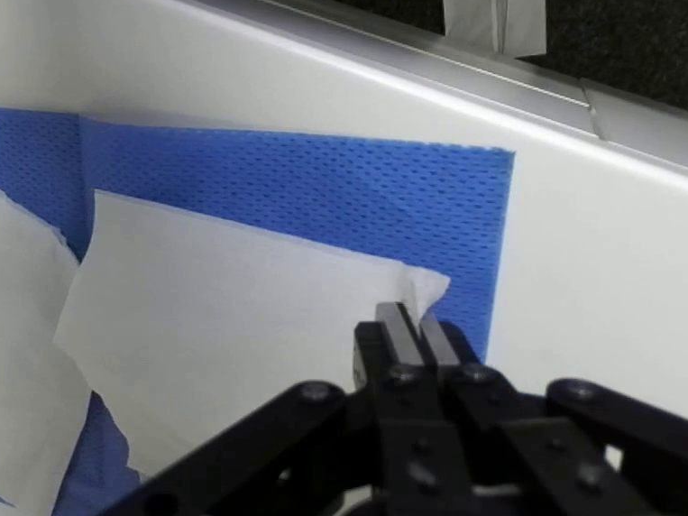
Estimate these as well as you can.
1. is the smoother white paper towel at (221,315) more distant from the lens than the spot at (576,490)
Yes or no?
yes
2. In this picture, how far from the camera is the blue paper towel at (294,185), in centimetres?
about 24.8 centimetres
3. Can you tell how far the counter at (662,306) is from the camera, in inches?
about 8.8 inches
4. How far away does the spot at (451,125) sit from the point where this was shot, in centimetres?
about 22.7 centimetres
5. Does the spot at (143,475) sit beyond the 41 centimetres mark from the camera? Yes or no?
no
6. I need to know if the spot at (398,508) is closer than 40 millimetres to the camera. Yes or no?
no
